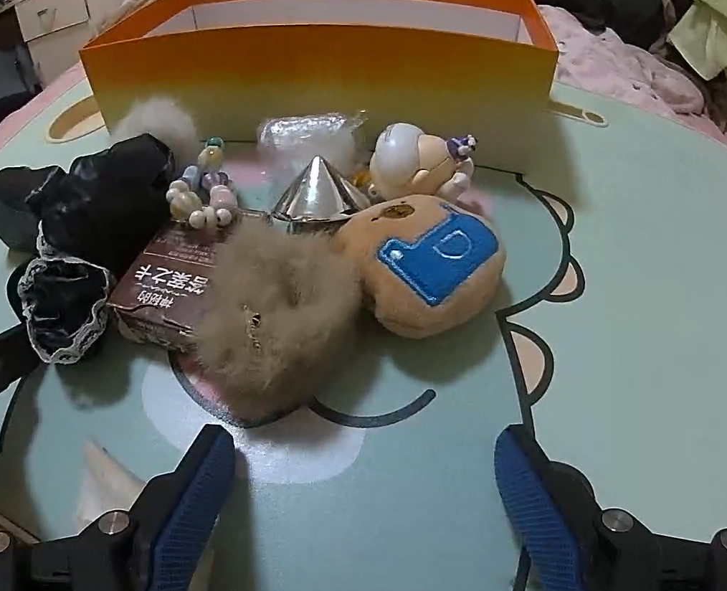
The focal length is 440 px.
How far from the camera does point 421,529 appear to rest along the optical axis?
10.3cm

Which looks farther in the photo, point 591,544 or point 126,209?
point 126,209

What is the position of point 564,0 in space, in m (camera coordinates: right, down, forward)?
(0.456, -0.680, 0.762)

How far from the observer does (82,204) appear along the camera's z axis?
0.407 ft

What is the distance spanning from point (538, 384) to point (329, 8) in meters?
0.263

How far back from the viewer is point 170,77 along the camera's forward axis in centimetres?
18.1

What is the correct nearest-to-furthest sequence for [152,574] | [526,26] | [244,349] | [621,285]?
[152,574]
[244,349]
[621,285]
[526,26]

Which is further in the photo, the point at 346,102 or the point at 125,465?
the point at 346,102

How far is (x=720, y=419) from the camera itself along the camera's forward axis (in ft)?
0.381

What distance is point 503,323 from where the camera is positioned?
143 millimetres

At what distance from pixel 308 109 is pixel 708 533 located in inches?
9.06

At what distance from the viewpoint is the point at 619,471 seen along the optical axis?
0.109 m

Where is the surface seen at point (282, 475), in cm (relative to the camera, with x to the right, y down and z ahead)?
(-2.2, 4.9, 11.2)

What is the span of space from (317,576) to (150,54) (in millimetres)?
222

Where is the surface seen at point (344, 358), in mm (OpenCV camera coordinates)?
(-6, 20, 135)

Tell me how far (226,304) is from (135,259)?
0.053 metres

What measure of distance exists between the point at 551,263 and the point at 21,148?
1.151ft

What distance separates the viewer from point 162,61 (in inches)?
6.83

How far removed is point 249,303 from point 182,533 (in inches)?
2.33

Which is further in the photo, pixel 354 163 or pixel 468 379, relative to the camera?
pixel 354 163

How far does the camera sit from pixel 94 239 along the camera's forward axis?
0.127 m

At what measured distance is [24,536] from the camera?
91 millimetres

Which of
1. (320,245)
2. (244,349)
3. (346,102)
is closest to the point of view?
(244,349)
